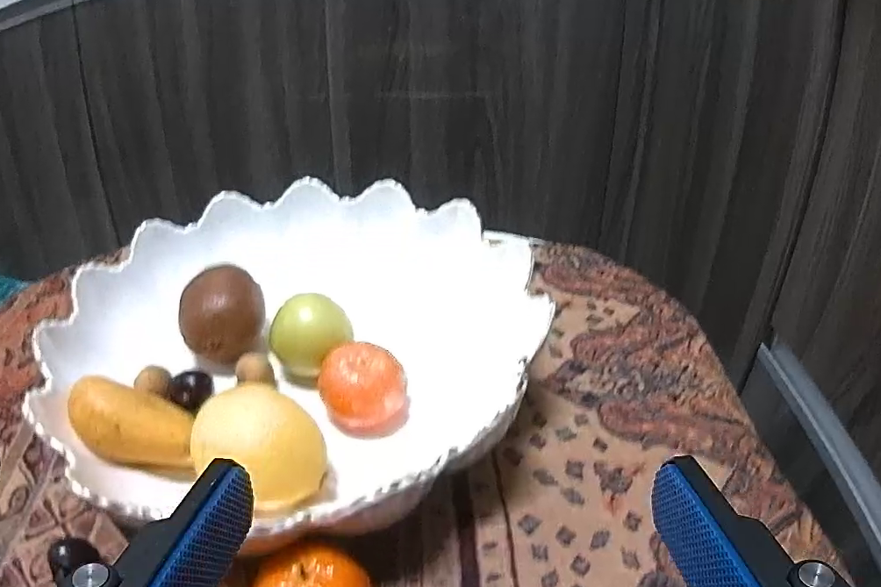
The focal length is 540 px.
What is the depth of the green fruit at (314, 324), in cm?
30.5
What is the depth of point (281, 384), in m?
0.300
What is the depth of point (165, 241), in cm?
33.8
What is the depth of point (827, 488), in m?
0.334
